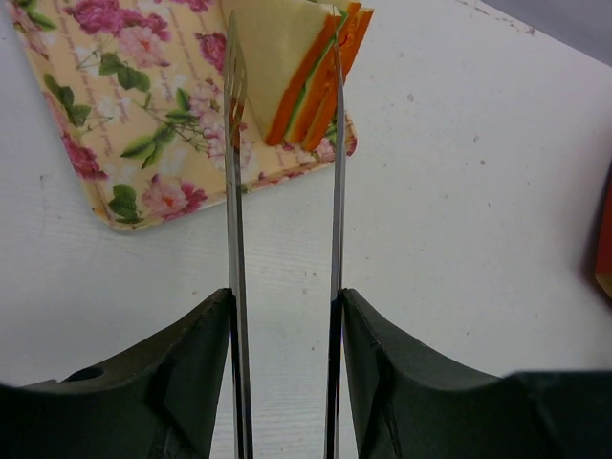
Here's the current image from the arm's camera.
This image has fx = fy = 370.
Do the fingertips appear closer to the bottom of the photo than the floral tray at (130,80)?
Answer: Yep
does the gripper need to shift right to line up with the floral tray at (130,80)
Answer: Nope
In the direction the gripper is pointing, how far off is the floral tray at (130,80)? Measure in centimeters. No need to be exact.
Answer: 18
